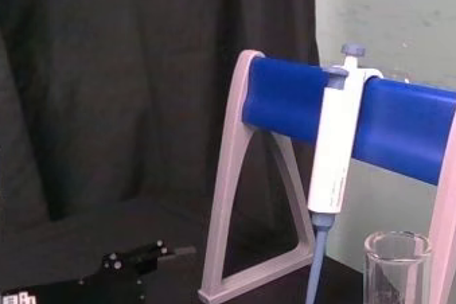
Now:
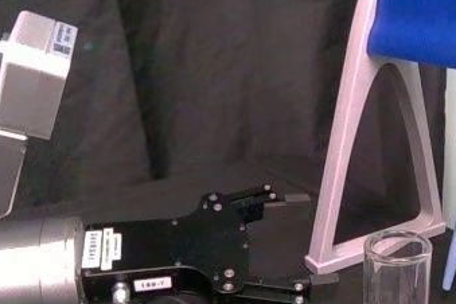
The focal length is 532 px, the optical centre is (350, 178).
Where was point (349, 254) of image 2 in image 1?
[235, 286]
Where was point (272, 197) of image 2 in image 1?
[164, 251]
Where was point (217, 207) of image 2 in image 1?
[117, 265]
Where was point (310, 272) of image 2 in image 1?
out of view
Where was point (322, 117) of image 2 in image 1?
[212, 153]
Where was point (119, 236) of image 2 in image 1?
[33, 298]
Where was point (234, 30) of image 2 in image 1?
[125, 79]
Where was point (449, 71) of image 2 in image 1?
hidden
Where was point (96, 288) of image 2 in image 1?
out of view
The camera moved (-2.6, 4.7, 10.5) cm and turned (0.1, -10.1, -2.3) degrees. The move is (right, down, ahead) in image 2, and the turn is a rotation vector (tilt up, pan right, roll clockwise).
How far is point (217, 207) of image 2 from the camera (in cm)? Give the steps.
In image 1: (117, 265)
Lens distortion: small
With the camera's turn undone = (117, 265) rotated by (-0.1, 10.1, 2.3) degrees = (219, 254)
Disparity in y = 254 − 207 = 47 px
Pixels from centre = 254 − 178 = 76 px
Depth = (focal length × move down − pixels from centre × move ahead) / disparity = (532 × 4.7 − 76 × 10.5) / 47 = (2500.4 − 798) / 47 = 1702.4 / 47 = 36.2 cm
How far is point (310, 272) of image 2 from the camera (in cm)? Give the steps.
In image 1: out of view, so can't triangulate
Estimated depth ≈ 51.7 cm
